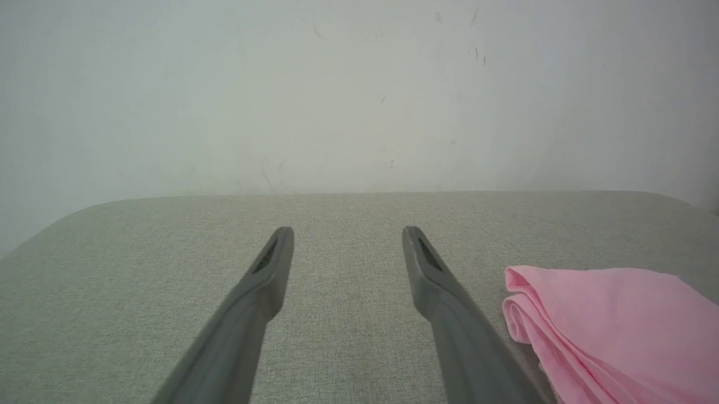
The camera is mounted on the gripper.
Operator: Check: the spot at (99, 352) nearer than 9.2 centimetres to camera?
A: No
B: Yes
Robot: A: No
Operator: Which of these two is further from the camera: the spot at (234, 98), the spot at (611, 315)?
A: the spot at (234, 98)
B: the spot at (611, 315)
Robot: A: the spot at (234, 98)
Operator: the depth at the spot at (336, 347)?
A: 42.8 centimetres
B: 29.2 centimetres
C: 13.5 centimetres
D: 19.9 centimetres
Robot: D: 19.9 centimetres
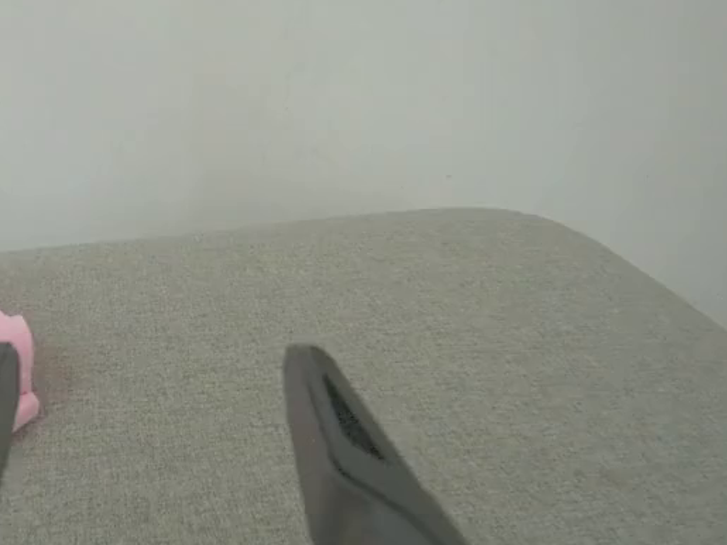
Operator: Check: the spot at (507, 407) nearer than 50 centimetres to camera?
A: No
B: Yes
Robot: B: Yes
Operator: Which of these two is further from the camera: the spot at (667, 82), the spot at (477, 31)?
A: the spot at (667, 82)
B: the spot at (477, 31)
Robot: A: the spot at (667, 82)
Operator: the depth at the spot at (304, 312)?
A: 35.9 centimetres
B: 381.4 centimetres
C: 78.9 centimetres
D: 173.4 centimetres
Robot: A: 35.9 centimetres
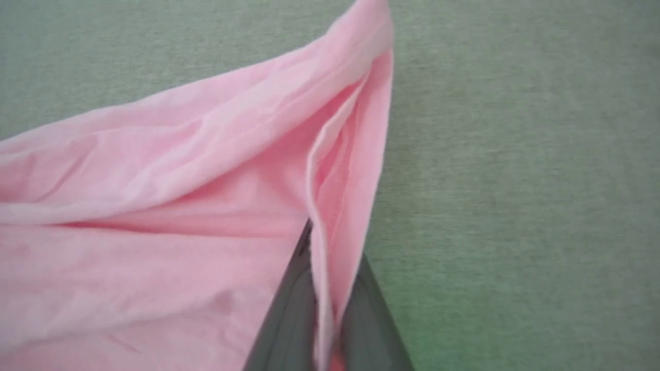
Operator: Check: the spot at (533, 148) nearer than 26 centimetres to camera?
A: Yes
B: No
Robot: A: Yes
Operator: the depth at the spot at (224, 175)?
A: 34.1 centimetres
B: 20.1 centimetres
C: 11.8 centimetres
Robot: C: 11.8 centimetres
